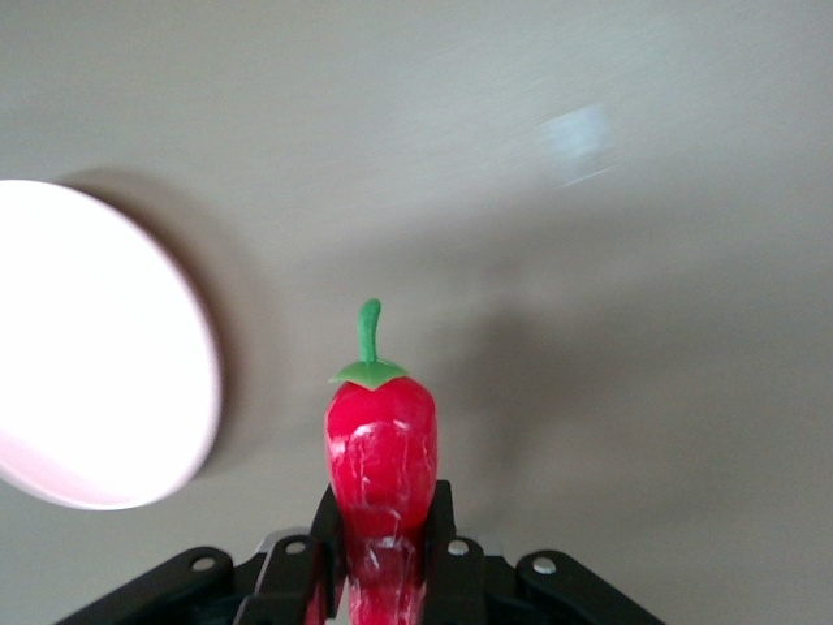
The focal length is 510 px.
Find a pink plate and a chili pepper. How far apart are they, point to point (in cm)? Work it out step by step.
Pink plate: at (90, 347), depth ~ 30.5 cm
Chili pepper: at (380, 449), depth ~ 12.4 cm
Gap across the image ~ 19.2 cm
Depth gap = 30.5 - 12.4 = 18.1 cm
Distance = sqrt(gap across the image**2 + depth gap**2) = sqrt(19.2**2 + 18.1**2) = 26.4 cm
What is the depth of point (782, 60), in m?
0.201
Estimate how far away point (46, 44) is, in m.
0.264
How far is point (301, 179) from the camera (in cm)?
25.5
